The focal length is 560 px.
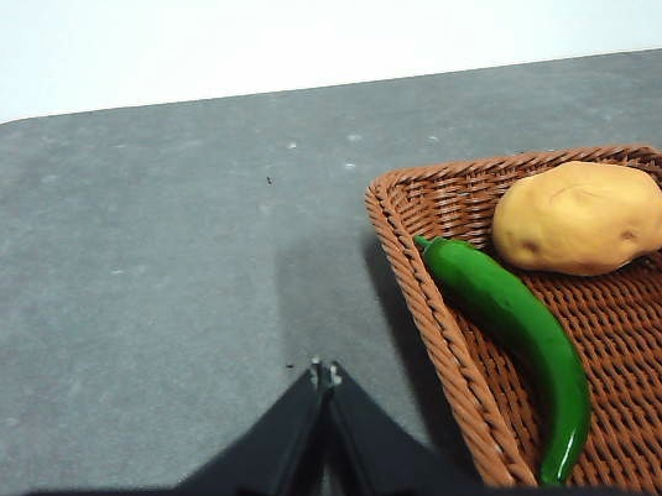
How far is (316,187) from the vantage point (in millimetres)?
499

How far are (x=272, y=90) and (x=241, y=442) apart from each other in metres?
0.716

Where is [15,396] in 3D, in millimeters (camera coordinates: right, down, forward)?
(-169, 80, 298)

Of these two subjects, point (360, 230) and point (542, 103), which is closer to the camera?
point (360, 230)

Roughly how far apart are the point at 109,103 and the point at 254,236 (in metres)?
0.422

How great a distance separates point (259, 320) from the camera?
1.122 feet

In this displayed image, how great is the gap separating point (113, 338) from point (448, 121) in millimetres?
426

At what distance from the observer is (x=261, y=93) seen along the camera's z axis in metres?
0.755

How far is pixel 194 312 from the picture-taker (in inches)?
13.91

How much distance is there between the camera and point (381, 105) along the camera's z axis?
0.677m

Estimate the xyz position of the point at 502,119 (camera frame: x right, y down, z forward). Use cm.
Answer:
(18.4, -13.8, 61.2)

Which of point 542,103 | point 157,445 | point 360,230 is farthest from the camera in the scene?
point 542,103

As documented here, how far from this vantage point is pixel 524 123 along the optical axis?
23.51 inches

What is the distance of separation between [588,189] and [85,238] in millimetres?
359

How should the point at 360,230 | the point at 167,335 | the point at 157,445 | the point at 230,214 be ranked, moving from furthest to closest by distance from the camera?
the point at 230,214, the point at 360,230, the point at 167,335, the point at 157,445

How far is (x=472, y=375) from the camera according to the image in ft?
0.664

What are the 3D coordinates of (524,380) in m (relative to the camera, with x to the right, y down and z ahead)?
(0.092, 0.063, 0.268)

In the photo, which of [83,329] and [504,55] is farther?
[504,55]

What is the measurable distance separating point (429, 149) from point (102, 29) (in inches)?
16.99

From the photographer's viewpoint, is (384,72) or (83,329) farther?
(384,72)

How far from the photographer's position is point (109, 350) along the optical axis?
0.326m

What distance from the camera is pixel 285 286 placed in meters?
0.372

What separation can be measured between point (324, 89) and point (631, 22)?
43.4cm
